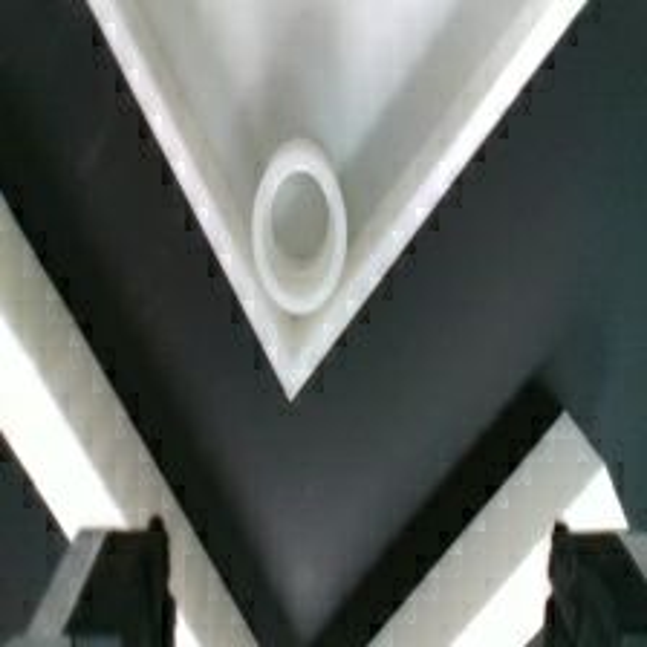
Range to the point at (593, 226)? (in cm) 19
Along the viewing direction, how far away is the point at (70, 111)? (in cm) 17
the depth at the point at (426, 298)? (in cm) 19
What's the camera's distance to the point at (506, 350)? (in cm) 20
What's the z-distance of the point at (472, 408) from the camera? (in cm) 20
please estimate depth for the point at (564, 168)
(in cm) 19
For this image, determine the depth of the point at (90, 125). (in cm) 17
